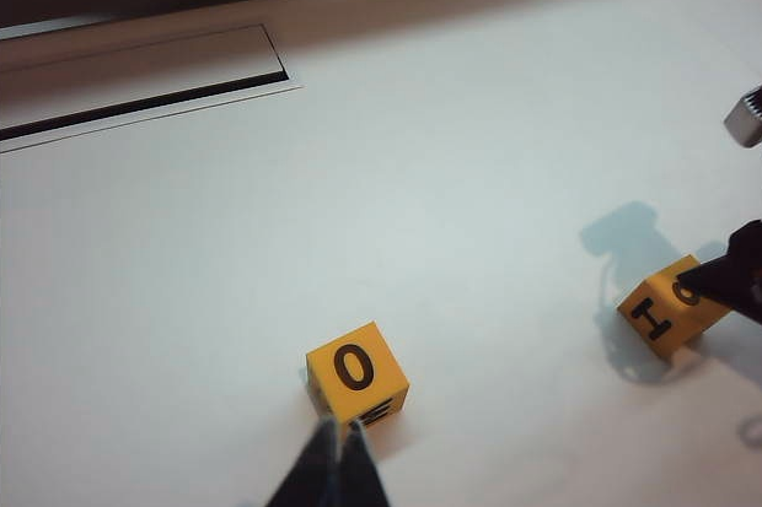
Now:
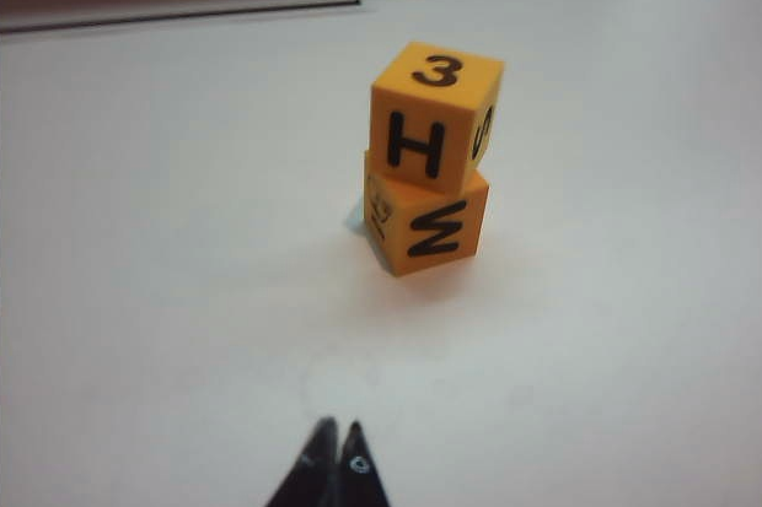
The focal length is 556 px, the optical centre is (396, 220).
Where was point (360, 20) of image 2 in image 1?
[292, 99]
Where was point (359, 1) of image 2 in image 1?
[286, 74]
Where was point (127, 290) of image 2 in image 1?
[122, 483]
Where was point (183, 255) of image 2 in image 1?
[162, 439]
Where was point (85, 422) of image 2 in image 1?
out of view
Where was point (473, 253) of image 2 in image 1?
[400, 410]
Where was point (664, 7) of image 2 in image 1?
[575, 63]
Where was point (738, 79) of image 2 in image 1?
[628, 166]
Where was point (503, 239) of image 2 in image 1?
[423, 390]
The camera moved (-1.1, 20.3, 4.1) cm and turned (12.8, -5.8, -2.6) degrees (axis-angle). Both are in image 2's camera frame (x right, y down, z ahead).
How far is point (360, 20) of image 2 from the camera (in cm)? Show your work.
Match in image 1: (292, 99)
Lens distortion: small
With the camera's turn undone = (292, 99) rotated by (-12.8, 5.8, 2.6) degrees = (354, 223)
Shift in y = 223 - 20 = 203 px
Pixels from centre = 223 - 220 = 3 px
Depth = (focal length × move down - pixels from centre × move ahead) / shift = (556 × 20.3 - 3 × 4.1) / 203 = (11286.8 - 12.3) / 203 = 11274.5 / 203 = 55.5 cm
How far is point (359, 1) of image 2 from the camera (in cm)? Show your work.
Match in image 1: (286, 74)
Lens distortion: small
With the camera's turn undone = (286, 74) rotated by (-12.8, 5.8, 2.6) degrees = (350, 199)
Shift in y = 199 - 1 = 198 px
Pixels from centre = 199 - 220 = -21 px
Depth = (focal length × move down - pixels from centre × move ahead) / shift = (556 × 20.3 - (-21) × 4.1) / 198 = (11286.8 - (-86.1)) / 198 = 11372.9 / 198 = 57.4 cm
